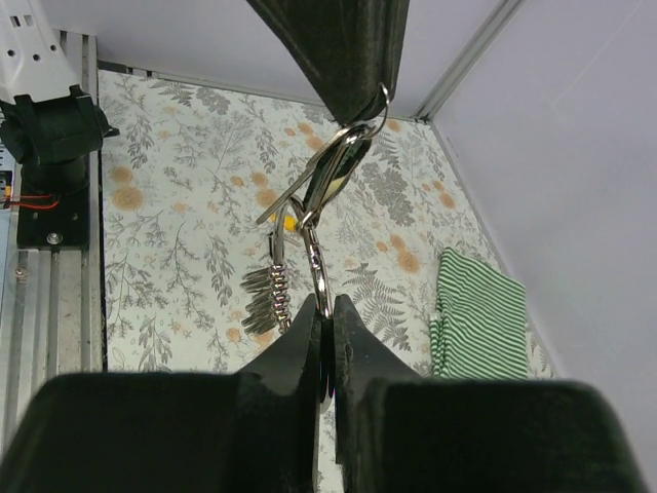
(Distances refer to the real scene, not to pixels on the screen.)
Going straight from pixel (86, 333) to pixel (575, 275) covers 76.1cm.
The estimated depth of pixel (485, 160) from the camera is 87.5cm.
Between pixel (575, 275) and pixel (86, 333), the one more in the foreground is pixel (86, 333).
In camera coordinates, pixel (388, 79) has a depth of 10.8cm.
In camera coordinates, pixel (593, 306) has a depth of 69.0cm.
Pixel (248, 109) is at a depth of 72.9cm.
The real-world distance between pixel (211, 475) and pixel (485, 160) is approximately 93.7cm.
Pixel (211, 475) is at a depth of 3.0cm.
